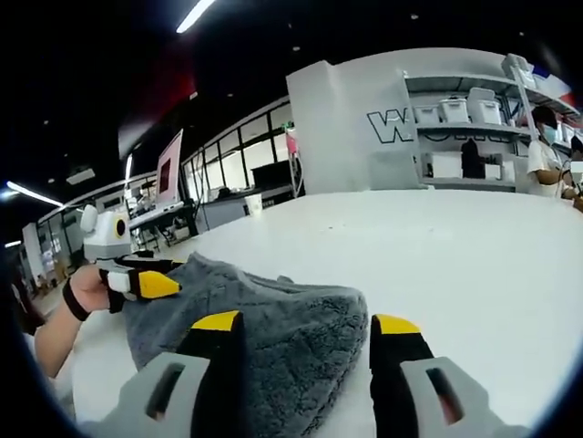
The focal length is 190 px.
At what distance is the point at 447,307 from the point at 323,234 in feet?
0.991

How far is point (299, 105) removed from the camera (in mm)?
2450

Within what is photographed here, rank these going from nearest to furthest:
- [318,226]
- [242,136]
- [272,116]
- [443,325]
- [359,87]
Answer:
[443,325] → [318,226] → [359,87] → [272,116] → [242,136]

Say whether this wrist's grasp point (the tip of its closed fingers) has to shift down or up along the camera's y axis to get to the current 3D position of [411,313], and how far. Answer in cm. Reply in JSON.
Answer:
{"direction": "down", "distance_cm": 2.7}

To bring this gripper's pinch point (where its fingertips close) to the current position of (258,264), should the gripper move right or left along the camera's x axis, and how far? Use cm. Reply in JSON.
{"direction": "left", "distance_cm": 8.9}

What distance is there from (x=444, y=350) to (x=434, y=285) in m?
0.095

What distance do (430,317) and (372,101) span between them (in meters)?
2.831

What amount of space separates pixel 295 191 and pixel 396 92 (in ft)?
6.873

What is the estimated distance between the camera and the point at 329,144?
2455 mm

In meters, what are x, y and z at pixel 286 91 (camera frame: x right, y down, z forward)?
(-0.315, -2.643, 3.061)

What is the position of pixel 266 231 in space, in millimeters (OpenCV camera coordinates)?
(-101, 11, 532)

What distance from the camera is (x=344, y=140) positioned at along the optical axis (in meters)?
2.310

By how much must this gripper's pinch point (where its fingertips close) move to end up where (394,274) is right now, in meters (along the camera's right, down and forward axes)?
(0.107, 0.005, 0.094)

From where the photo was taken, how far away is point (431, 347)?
105mm

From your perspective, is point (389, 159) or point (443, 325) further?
point (389, 159)

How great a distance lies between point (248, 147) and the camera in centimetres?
415.4

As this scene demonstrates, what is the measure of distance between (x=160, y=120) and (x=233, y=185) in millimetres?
4651

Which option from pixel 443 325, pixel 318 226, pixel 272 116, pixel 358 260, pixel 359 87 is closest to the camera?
pixel 443 325

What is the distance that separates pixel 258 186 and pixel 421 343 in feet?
11.830

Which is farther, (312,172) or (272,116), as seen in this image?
(272,116)

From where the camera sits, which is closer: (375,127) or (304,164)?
(375,127)

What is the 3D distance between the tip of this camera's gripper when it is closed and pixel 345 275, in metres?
0.128

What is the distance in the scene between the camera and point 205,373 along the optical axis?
0.050 metres

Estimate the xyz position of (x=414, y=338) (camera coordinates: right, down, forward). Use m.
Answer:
(0.055, 0.055, 0.071)

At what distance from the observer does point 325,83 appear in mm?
2130

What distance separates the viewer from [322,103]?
7.483 ft

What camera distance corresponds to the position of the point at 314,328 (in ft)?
0.366
